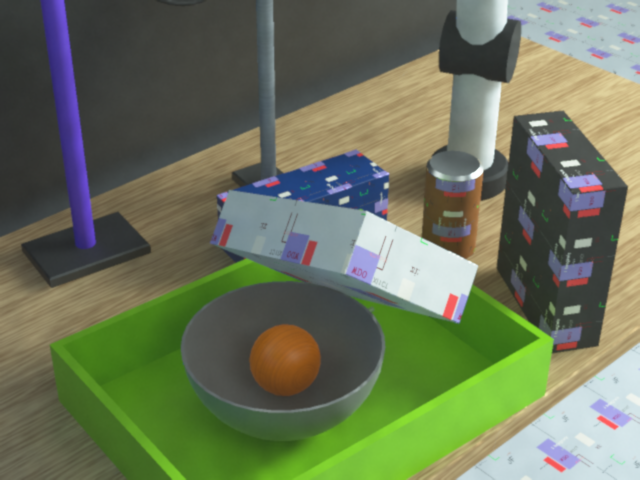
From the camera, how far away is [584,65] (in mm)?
1813

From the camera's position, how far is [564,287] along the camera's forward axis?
1185 mm

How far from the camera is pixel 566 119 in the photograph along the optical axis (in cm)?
123.8

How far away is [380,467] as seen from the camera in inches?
41.16

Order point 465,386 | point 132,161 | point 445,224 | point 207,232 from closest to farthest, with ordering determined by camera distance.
1. point 465,386
2. point 445,224
3. point 207,232
4. point 132,161

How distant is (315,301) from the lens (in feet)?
3.934

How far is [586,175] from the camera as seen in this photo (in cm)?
114.3

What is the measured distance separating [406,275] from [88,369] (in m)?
0.356

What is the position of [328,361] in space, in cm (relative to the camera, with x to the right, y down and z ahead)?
(0.9, 12.7, 119.3)

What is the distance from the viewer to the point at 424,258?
1039mm

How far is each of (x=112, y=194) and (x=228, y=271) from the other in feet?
1.082

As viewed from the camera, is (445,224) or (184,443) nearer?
(184,443)

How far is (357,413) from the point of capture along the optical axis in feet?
3.785

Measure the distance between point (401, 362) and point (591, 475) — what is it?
1.209 meters

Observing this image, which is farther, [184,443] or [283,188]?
[283,188]

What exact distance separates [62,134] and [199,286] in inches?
9.55

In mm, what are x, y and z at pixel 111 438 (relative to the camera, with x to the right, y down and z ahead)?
(-196, 187, 1077)
